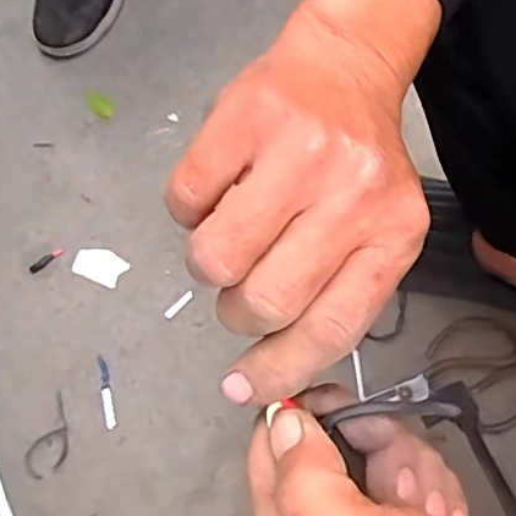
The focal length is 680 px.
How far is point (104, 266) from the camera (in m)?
0.752
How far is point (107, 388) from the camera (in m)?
0.688
